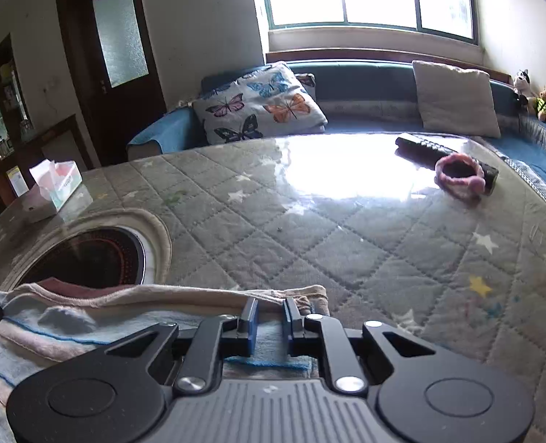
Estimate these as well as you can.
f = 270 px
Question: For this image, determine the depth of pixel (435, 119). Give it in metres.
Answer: around 1.339 metres

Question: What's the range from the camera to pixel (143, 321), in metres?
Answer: around 0.158 metres

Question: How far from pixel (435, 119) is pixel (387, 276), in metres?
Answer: around 1.608 metres

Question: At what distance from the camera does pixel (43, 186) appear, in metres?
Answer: around 0.337 metres

